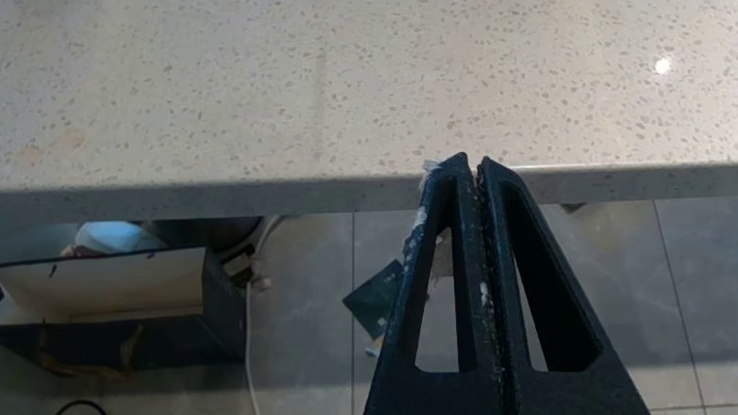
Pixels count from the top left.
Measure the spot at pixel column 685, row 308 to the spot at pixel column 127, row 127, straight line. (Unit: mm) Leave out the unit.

1102

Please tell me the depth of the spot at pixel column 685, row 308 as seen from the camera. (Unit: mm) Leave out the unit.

1139

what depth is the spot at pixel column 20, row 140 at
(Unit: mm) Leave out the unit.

346

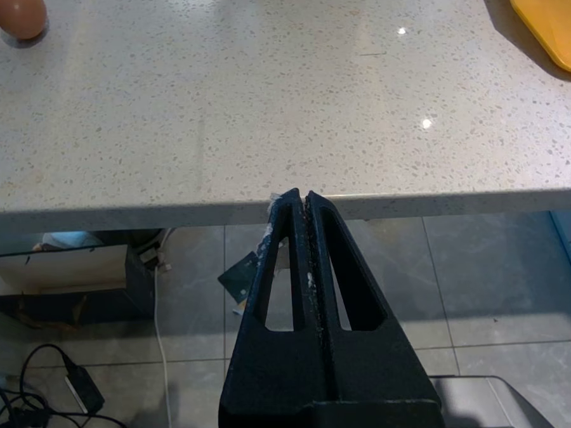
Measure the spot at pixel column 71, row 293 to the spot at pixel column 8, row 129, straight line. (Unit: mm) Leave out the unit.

721

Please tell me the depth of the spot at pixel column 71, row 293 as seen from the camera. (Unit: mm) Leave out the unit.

945

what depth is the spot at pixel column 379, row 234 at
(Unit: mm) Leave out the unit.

1276

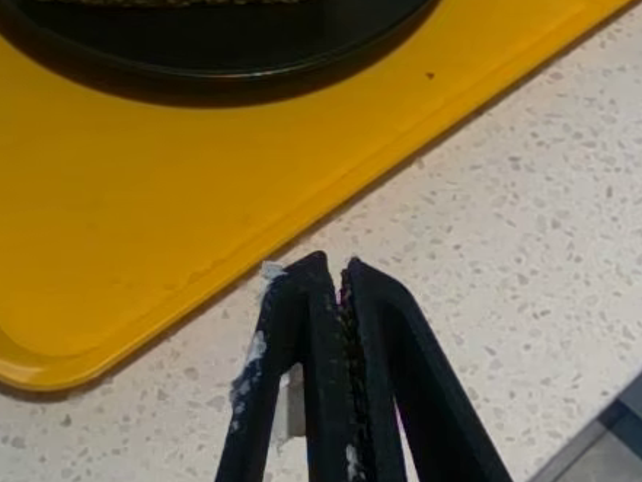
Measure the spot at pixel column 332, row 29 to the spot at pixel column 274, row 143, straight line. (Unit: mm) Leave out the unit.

52

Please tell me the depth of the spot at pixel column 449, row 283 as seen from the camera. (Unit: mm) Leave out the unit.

325

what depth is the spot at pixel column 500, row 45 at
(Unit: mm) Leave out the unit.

384

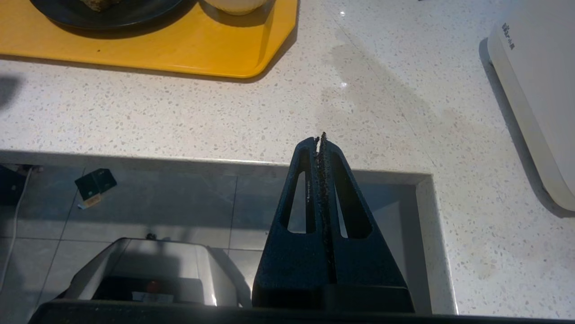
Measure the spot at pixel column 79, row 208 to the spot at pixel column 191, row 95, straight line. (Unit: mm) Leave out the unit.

1081

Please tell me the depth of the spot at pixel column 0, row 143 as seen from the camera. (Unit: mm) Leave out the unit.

279

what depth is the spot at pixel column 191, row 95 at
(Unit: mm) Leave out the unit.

311

